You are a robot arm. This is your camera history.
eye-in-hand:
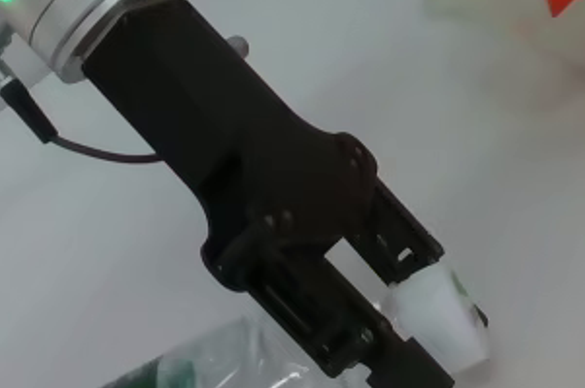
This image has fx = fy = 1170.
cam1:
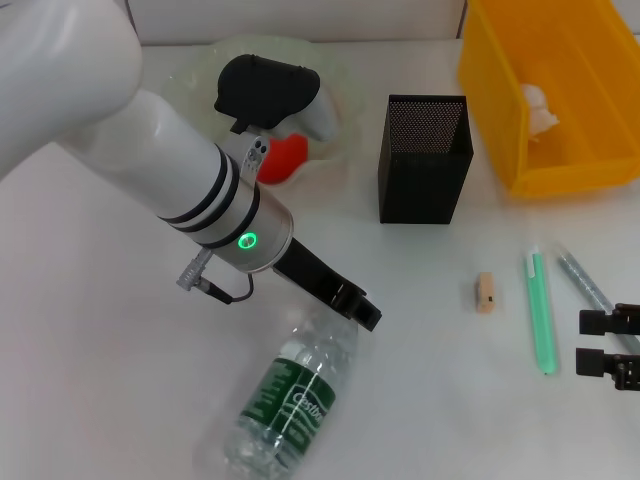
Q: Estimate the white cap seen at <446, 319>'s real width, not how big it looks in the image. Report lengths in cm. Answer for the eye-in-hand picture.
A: 2.0
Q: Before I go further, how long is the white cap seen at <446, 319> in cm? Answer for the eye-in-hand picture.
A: 3.1
